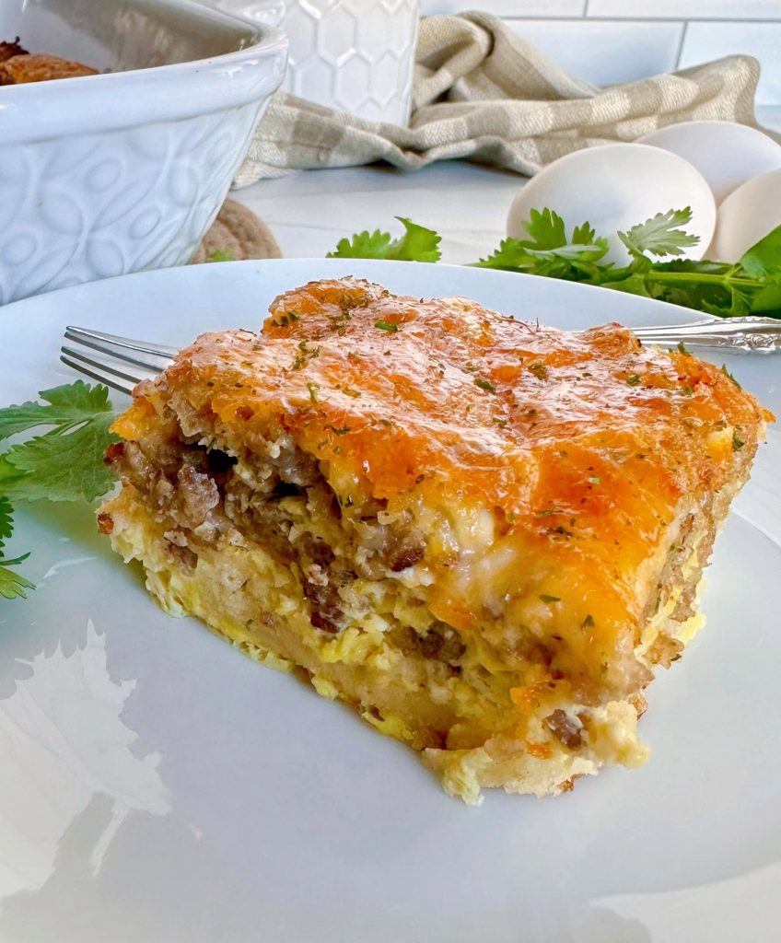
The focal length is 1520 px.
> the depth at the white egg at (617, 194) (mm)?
426 millimeters
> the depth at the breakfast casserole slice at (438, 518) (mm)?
274 millimeters
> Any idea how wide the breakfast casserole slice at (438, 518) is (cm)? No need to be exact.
8 centimeters
